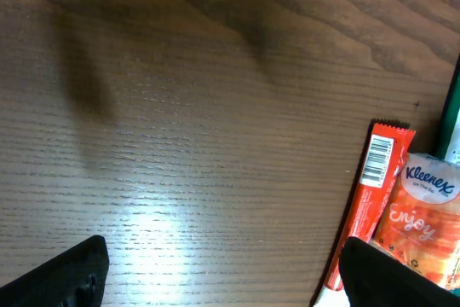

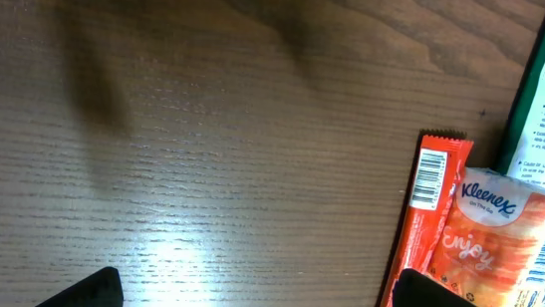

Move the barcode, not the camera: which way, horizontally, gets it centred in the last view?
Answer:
left
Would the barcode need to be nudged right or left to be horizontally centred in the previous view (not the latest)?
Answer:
left
